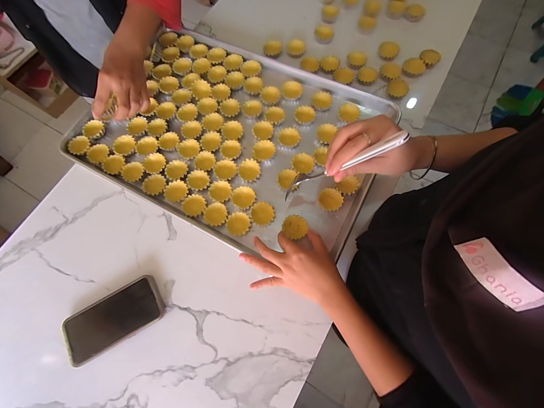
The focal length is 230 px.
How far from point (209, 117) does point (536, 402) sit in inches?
21.24

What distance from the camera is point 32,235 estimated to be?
17.52 inches

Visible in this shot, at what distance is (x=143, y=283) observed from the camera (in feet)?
1.331

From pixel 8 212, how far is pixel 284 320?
1870 mm

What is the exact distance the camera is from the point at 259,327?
15.18 inches

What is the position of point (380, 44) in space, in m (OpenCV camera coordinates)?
(0.246, -0.364, 0.527)

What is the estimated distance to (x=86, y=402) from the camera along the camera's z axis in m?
0.362

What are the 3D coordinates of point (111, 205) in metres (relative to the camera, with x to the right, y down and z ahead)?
(-0.319, 0.002, 0.461)

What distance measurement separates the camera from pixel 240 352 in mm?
377

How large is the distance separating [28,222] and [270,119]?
523 mm

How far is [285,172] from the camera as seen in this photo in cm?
45.0

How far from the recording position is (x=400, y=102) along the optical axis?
0.486 m

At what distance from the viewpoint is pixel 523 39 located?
1.362 meters

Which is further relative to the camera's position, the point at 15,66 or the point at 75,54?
the point at 15,66

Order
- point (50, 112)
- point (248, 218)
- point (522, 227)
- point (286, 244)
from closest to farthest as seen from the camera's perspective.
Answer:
point (522, 227) < point (286, 244) < point (248, 218) < point (50, 112)

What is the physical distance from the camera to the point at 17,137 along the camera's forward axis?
1517mm

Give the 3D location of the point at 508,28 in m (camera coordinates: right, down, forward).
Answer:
(1.414, -1.049, 1.385)

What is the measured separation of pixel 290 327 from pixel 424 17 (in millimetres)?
737

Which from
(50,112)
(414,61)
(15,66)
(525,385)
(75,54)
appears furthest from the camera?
(50,112)

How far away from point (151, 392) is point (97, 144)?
47.1 centimetres

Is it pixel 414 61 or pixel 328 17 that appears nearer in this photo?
pixel 414 61

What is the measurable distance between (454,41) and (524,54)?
1.460 meters

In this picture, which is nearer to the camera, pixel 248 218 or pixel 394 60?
pixel 248 218
